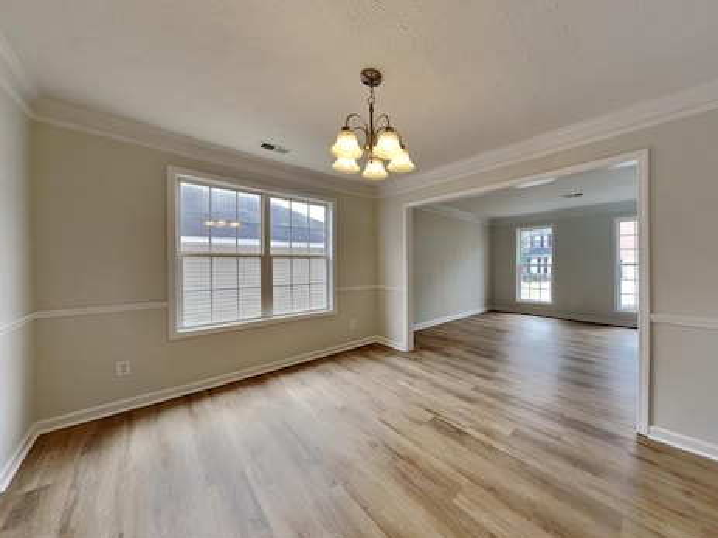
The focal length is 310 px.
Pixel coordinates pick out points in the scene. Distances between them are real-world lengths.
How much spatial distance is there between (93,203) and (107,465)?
192cm

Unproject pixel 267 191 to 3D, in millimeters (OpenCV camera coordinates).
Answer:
(-958, -892, 3774)

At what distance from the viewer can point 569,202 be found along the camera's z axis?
17.5ft

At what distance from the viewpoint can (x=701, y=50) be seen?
1357 mm

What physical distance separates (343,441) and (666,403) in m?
2.28

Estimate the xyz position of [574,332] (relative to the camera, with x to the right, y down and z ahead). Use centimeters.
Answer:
(387, 112, 488)

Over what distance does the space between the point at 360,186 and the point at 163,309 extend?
107 inches

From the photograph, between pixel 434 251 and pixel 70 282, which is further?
pixel 434 251

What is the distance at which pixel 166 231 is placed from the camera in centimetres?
318

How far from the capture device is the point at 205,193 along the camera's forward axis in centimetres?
345

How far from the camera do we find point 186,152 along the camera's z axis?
327 centimetres

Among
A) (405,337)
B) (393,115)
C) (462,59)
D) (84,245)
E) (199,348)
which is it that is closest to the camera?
(462,59)

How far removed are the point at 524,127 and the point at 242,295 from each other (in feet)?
10.8

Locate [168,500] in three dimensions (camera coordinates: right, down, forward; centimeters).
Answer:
(-96, 122, 186)

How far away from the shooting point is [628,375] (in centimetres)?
290

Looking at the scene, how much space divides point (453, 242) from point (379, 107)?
4.72 meters

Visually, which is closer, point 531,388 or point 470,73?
point 470,73

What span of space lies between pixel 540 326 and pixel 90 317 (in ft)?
20.5

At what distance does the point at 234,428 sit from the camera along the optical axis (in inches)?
100

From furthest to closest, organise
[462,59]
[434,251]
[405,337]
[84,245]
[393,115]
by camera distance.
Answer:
1. [434,251]
2. [405,337]
3. [84,245]
4. [393,115]
5. [462,59]

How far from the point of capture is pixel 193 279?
3392mm

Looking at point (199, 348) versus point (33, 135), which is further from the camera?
point (199, 348)

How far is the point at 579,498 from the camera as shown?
147cm
